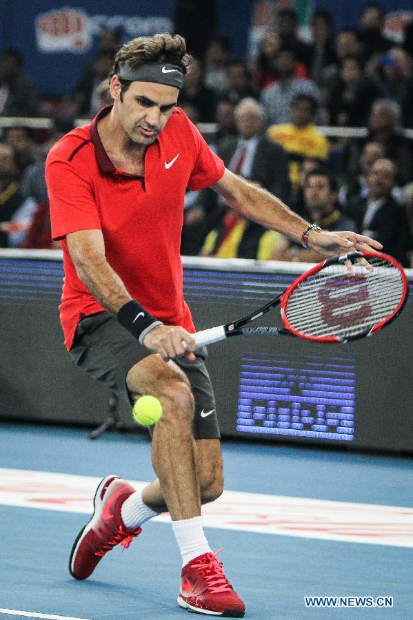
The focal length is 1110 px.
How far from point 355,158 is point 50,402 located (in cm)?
429

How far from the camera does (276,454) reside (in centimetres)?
816

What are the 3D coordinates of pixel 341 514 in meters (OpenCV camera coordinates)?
(0.76, 1.16, 6.30)

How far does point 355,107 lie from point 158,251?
7.76 m

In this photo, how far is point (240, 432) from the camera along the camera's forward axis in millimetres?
8398

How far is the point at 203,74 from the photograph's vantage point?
14086mm

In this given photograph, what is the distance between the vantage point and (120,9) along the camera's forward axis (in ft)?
58.9

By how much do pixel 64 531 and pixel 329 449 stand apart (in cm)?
320

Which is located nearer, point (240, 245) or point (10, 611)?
point (10, 611)

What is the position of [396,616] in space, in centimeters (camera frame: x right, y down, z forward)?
(71, 115, 418)

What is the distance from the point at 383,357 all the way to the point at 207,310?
1354 mm

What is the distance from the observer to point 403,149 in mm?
10906

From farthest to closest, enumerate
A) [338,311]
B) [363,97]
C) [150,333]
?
[363,97]
[338,311]
[150,333]

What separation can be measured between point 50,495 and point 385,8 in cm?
1102

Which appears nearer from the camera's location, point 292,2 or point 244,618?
point 244,618

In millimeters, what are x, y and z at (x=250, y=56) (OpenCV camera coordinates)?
(688, -3964, 17359)

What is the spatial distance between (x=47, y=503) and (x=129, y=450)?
187 centimetres

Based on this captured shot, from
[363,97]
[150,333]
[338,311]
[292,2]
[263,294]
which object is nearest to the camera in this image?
[150,333]

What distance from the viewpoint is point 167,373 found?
4215mm

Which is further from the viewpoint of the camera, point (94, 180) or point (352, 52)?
point (352, 52)

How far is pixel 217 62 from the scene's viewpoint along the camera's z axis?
1445 centimetres

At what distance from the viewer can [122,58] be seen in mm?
4387

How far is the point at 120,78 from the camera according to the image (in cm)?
439
